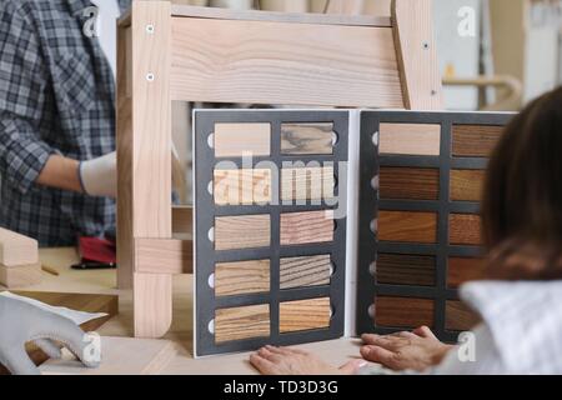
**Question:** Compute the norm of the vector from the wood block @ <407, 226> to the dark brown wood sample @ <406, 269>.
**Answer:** 54 millimeters

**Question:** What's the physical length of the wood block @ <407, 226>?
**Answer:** 73 millimeters

